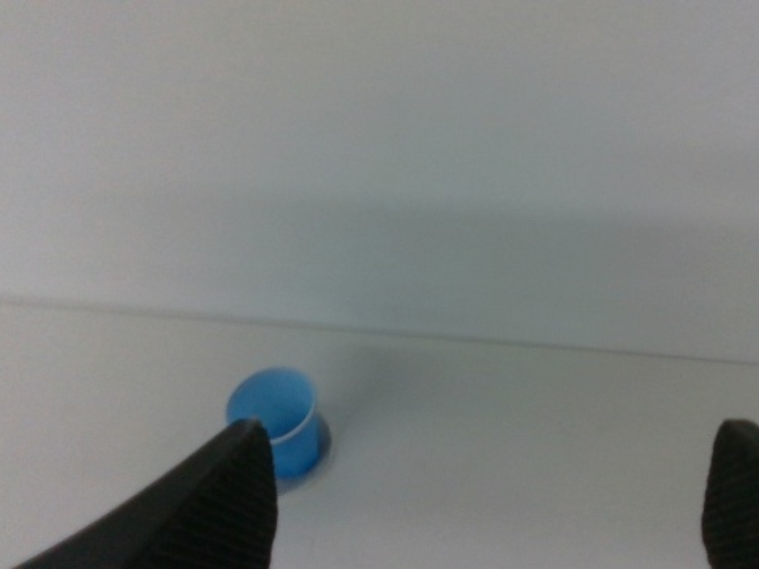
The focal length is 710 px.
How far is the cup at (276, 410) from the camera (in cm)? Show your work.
Real span ≈ 9.1 cm
Edge pixels: (249, 378), (317, 457)
Span in pixels = √((317 − 249)² + (457 − 378)²) = 104 px
Depth = focal length × real span / span in pixels = 710 × 9.1 / 104 = 62.1 cm
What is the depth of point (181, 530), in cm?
8.5
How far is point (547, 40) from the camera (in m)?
0.470
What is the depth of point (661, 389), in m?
0.667
